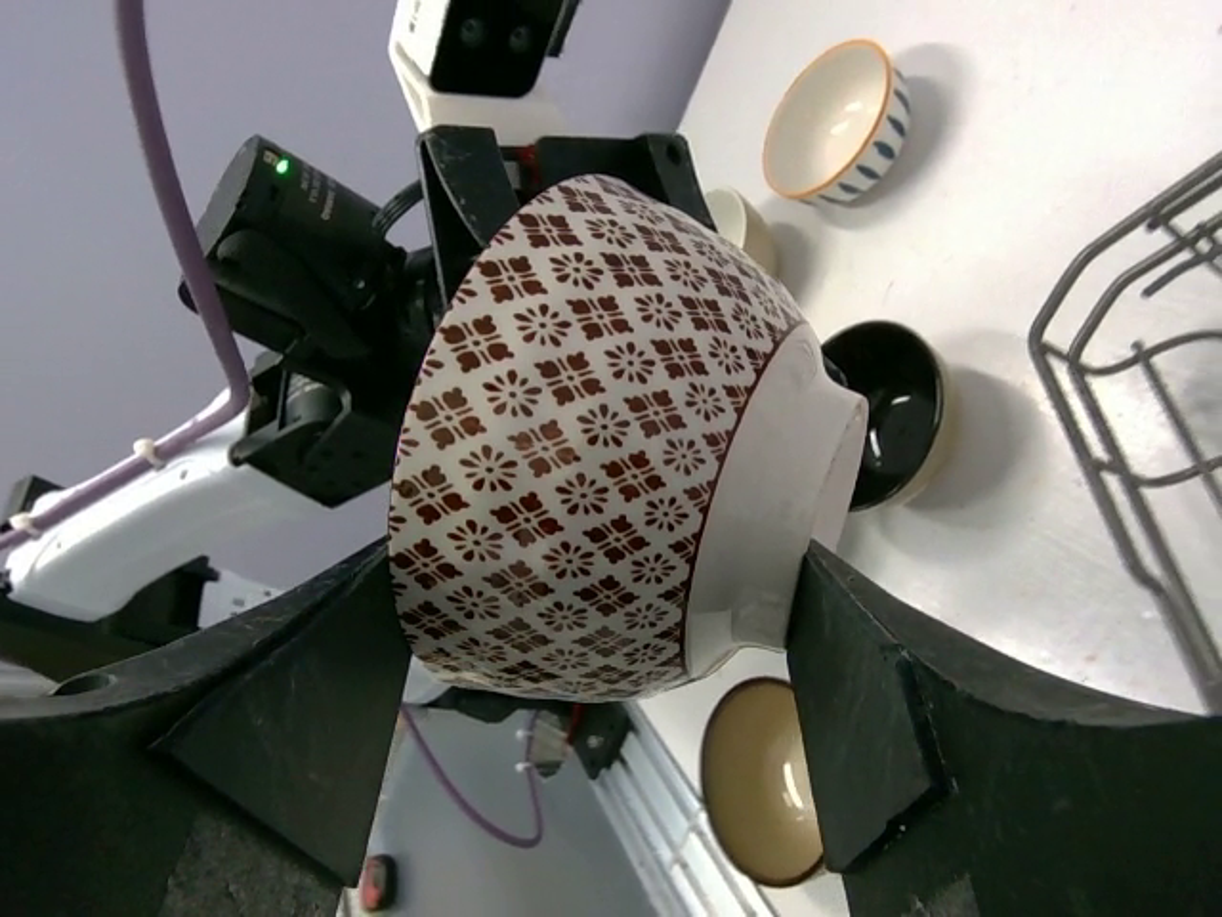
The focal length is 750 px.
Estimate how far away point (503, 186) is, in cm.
20.9
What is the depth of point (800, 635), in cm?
12.9
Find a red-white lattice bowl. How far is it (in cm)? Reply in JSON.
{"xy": [631, 444], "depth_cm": 10.9}
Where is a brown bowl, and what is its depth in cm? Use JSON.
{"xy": [753, 755], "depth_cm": 47.7}
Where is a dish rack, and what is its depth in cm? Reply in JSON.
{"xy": [1075, 377], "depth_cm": 32.8}
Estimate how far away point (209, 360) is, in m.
0.743
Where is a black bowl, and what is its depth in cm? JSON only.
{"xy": [881, 362], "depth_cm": 45.5}
